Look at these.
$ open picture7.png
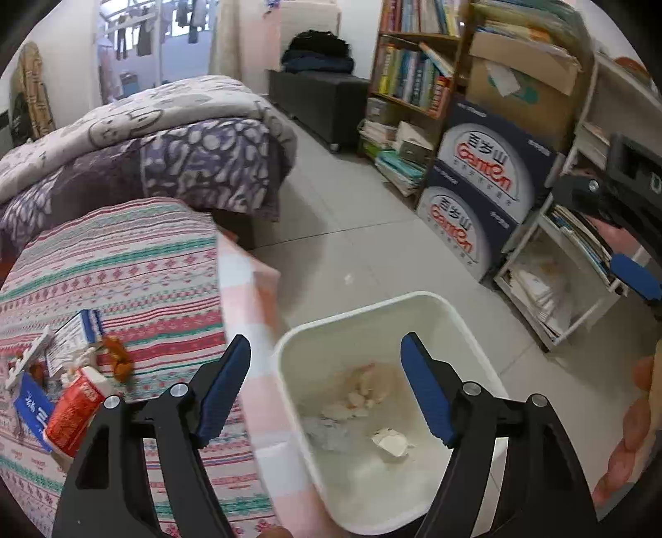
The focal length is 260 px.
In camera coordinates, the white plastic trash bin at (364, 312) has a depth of 27.6 cm.
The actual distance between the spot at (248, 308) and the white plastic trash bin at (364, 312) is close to 12.7 cm.
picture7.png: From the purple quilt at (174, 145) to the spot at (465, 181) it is 77.1 cm.
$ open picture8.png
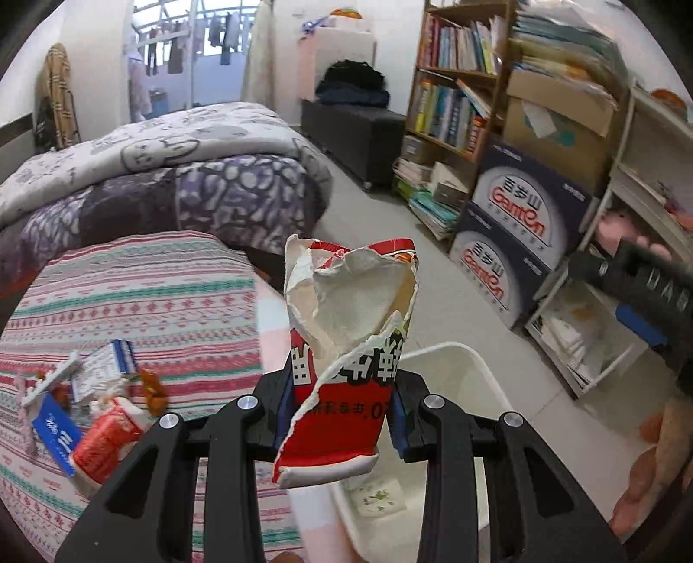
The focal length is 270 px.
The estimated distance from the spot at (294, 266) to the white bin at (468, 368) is 31.1 cm.
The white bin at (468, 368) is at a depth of 31.6 cm.
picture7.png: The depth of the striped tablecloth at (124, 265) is 27.4 cm.
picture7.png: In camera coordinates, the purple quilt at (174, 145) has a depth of 39.7 cm.
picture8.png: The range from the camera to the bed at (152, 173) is 43.5 cm.
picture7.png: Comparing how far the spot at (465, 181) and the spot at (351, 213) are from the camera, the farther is the spot at (351, 213).
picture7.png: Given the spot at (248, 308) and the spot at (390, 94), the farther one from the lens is the spot at (390, 94).
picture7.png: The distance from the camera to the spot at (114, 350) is 18.5 cm.
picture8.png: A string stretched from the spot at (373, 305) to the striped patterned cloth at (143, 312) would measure 34.9 cm.
